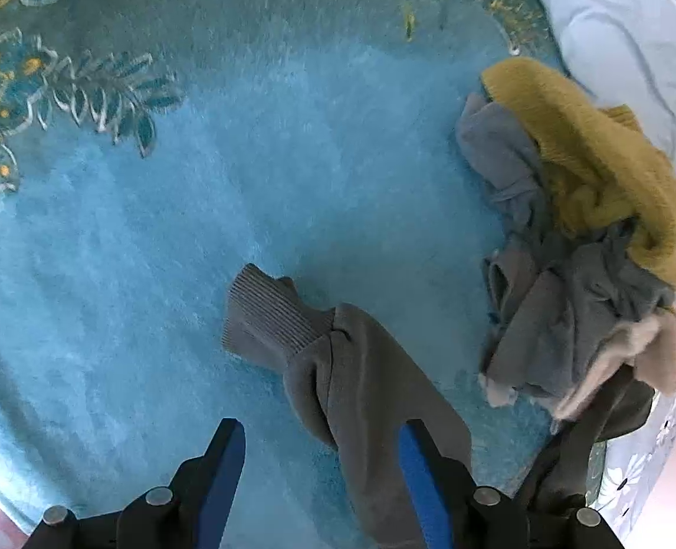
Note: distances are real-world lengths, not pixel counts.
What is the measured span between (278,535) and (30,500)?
0.663 ft

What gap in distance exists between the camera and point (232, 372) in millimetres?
217

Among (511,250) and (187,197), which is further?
(511,250)

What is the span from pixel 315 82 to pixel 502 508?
0.257 meters

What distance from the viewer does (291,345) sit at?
6.93 inches

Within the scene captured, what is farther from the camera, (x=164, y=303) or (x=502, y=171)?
(x=502, y=171)

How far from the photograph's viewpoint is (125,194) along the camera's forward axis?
18.4 cm

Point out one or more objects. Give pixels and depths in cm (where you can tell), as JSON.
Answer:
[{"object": "blue floral blanket", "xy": [133, 260], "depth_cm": 18.8}, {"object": "ribbed cuff", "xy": [268, 322], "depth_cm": 17.6}, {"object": "pale blue flowered sheet", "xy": [628, 18]}]

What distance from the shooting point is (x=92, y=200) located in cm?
17.4

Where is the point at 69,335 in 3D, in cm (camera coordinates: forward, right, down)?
(17.1, -16.0, 3.0)

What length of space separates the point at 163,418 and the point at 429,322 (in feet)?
0.694

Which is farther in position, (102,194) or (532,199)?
(532,199)

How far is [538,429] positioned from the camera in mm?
384

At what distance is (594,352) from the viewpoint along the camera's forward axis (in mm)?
262

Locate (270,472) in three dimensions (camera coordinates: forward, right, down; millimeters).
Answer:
(233, -49, 143)

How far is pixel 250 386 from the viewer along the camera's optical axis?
8.82 inches

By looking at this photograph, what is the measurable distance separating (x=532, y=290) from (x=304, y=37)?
0.913ft

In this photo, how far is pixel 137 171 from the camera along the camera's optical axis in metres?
0.186
